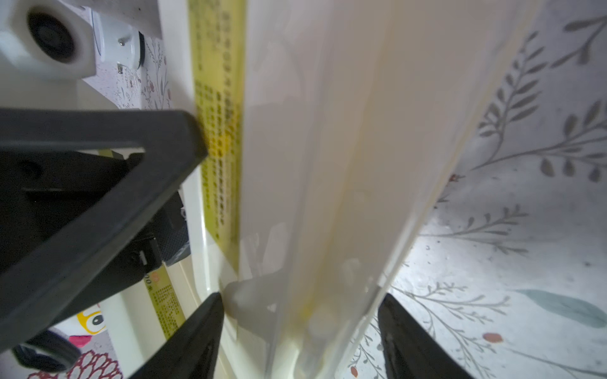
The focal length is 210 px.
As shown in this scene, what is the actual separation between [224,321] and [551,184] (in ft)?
0.485

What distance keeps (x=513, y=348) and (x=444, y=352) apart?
0.266 ft

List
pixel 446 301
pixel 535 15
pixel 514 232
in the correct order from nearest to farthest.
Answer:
pixel 535 15
pixel 514 232
pixel 446 301

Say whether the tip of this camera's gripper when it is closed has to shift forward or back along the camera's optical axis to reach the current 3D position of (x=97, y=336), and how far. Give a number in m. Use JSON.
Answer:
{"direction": "forward", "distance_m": 0.453}

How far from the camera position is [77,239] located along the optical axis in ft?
0.170

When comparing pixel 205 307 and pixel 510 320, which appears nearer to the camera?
pixel 205 307

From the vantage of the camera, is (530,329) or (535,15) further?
(530,329)

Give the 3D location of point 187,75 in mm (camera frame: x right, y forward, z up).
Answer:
(-32, 61, 30)

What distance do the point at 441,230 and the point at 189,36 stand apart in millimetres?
134

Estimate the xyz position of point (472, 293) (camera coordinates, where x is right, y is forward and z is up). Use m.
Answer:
(0.090, 0.111, -0.053)

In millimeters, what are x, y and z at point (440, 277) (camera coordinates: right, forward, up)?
(79, 120, -48)

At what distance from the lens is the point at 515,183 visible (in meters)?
0.090

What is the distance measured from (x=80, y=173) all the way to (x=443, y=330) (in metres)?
0.209

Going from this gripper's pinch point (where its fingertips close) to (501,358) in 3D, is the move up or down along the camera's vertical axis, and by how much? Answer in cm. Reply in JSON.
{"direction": "down", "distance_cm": 3.3}

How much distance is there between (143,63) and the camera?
0.355 metres

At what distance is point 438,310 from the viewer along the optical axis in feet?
0.412

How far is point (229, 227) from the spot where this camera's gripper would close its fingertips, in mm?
49

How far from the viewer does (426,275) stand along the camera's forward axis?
12.5 centimetres

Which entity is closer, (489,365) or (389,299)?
(389,299)

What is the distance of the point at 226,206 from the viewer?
0.073 m

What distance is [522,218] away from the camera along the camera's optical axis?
0.091 meters

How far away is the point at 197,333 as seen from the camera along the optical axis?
7.2 cm

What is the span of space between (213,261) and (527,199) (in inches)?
5.26

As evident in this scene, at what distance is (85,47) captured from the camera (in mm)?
111

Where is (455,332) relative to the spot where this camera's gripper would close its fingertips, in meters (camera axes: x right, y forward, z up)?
(0.089, 0.027, -0.029)

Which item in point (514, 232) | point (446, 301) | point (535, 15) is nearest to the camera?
point (535, 15)

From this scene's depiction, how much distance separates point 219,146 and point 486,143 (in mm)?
111
